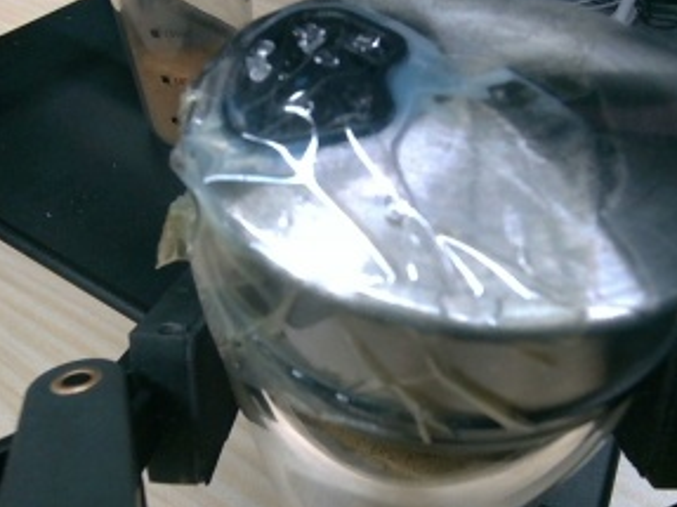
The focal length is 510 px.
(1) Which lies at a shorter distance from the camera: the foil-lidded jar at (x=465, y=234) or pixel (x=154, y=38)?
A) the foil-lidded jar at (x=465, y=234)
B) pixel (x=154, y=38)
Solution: A
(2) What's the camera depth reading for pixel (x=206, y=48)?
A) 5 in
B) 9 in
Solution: B
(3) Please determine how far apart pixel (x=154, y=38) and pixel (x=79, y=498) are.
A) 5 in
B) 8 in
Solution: B
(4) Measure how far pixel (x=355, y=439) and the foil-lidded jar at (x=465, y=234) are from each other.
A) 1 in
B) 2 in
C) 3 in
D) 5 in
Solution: A
